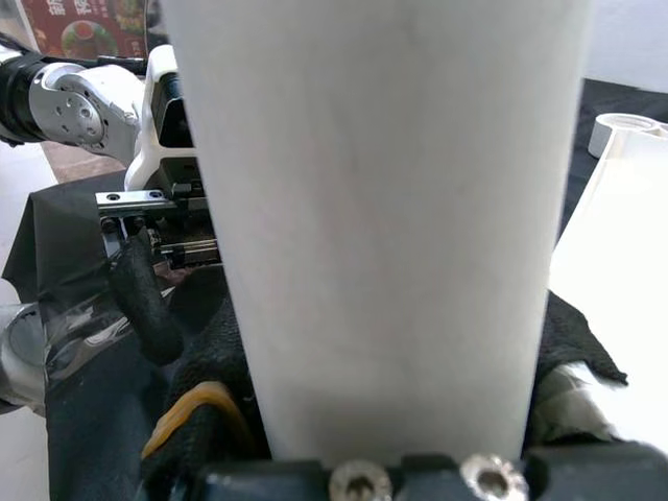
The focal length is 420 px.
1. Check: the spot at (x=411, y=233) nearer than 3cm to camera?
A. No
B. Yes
A.
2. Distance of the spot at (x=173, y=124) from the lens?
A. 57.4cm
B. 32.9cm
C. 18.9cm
C.
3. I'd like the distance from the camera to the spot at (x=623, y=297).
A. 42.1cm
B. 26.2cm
B.
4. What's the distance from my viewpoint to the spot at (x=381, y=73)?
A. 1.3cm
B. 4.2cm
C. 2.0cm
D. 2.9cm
B.
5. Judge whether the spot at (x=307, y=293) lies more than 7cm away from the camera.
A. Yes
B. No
B.
